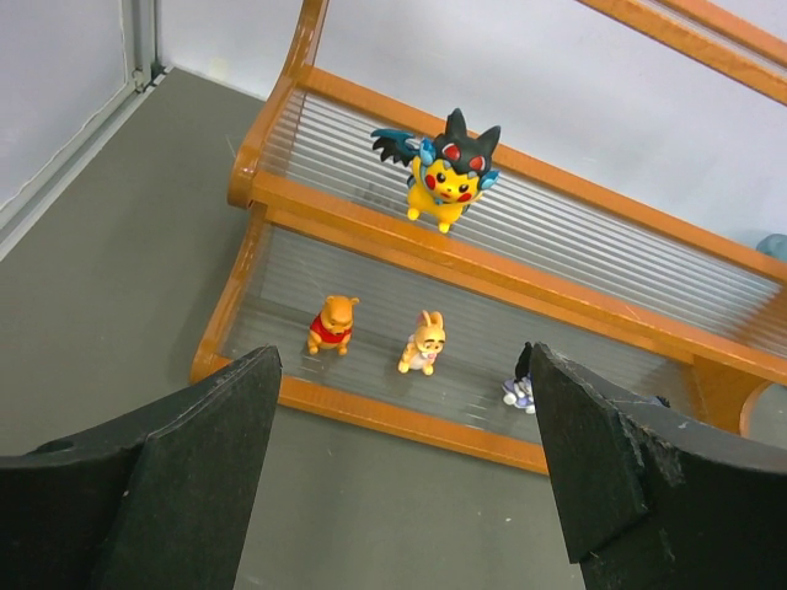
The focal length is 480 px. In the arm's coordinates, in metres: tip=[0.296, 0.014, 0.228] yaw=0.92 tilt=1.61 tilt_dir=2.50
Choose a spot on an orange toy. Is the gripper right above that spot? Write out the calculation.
Orange toy: at (332, 326)
Where the gripper would land: (285, 541)
Offset right in the image ~ 0.003 m
Offset up in the image ~ 0.130 m
Image right, in the arm's axes = (cos(yaw), sin(yaw)) = (cos(0.92), sin(0.92)) = (0.606, 0.796)
Image up, in the arm's axes = (-sin(yaw), cos(yaw)) = (-0.796, 0.606)
Move = offset right * image right + offset up * image up = 0.003 * (0.606, 0.796) + 0.130 * (-0.796, 0.606) = (-0.102, 0.081) m
New position = tip + move = (0.296, 0.014) + (-0.102, 0.081) = (0.194, 0.095) m
Distance to move = sqrt((-0.102)**2 + 0.081**2) = 0.130 m
Lined up (within 0.02 m)? 0.130 >= 0.02, so no
